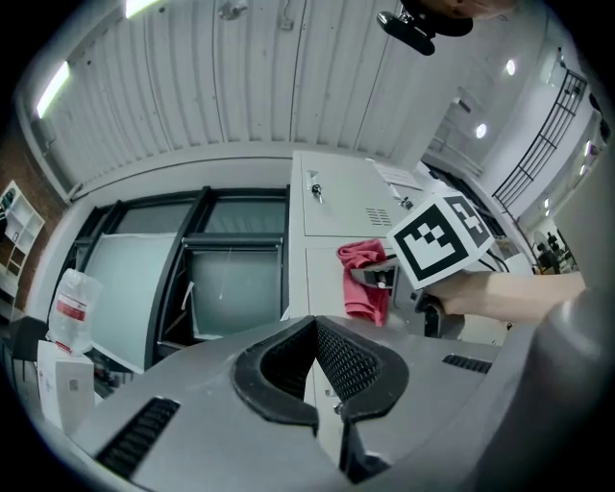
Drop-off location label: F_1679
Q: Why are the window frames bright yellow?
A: They aren't yellow; they are dark, nearly black.
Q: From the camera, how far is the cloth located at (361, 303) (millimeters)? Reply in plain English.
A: The distance from the camera to the cloth located at (361, 303) is 210 mm.
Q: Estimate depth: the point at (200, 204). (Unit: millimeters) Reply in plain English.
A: The point at (200, 204) appears at a camera distance of 1214 mm.
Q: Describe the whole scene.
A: A wide, fisheye view shows a room with a ribbed white ceiling, dark-framed windows and pale cabinets with keys in the locks. A gripper with black textured pads is at the bottom, and on the right a person's hand is by a device with a black and white marker cube, next to a pinkish-red cloth. A clear plastic bag or bottle-like item sits on a white box at the left.
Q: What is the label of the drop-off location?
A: F_1679
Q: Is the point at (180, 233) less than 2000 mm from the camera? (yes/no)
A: Yes
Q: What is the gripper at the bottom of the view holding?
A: Nothing, its jaws are empty.
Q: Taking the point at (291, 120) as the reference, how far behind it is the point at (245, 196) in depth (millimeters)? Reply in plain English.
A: In this image, the point at (245, 196) is behind the point at (291, 120) by roughly 335 mm.
